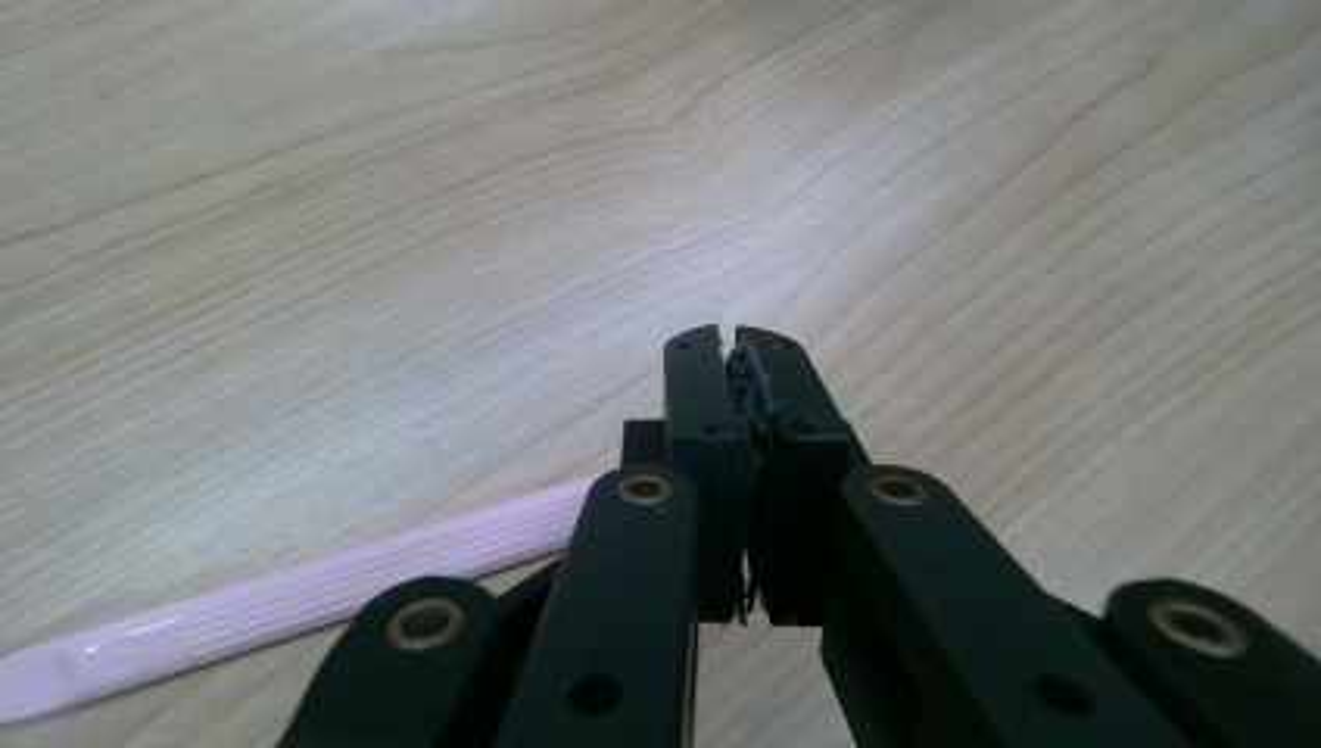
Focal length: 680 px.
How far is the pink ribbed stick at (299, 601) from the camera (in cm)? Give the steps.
True size: about 1.1 cm
Opposite edges: (290, 570), (307, 626)
Apparent size = sqrt((307 - 290)^2 + (626 - 570)^2) = 59 px
Depth = focal length * true size / apparent size = 680 * 1.1 / 59 = 12.7 cm
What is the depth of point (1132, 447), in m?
0.16
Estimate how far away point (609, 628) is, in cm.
5.5
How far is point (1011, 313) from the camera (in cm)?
16.7
